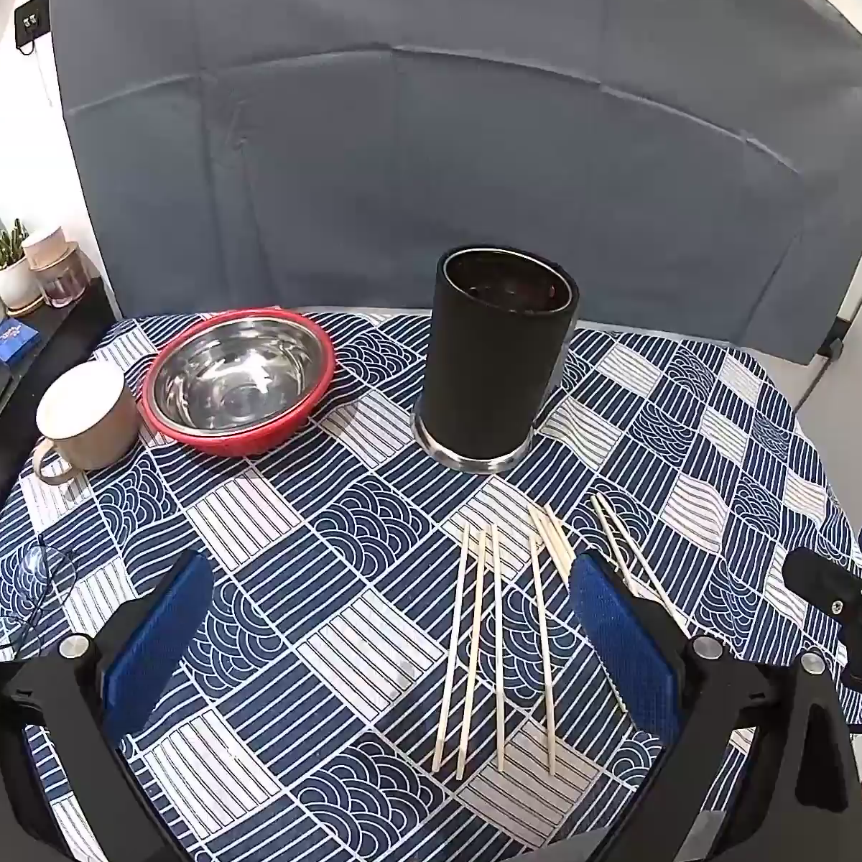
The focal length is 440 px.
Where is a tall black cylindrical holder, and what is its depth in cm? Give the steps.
Pixel: (480, 407)
Endpoints: (428, 350), (552, 370)
Apparent size = sqrt((552 - 428)^2 + (370 - 350)^2) = 126 px
Physical size ≈ 9.7 cm
Distance = focal length * physical size / apparent size = 440 * 9.7 / 126 = 33.9 cm
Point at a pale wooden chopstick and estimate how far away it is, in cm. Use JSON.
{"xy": [452, 657], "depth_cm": 27.5}
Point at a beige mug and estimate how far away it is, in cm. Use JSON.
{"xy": [88, 414], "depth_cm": 32.6}
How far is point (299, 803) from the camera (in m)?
0.20
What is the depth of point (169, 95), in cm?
31.8
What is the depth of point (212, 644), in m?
0.27
